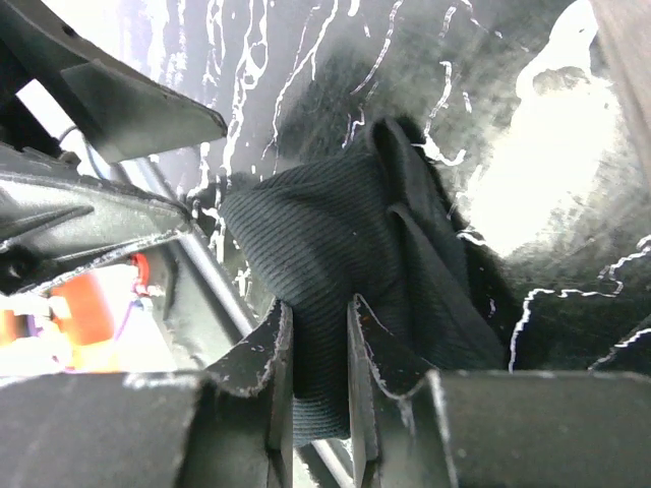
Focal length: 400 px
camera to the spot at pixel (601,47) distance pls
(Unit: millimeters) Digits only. 96
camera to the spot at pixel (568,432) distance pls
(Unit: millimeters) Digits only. 31
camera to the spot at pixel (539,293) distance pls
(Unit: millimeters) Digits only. 117
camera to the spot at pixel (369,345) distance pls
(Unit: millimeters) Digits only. 92
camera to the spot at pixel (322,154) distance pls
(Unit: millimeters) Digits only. 181
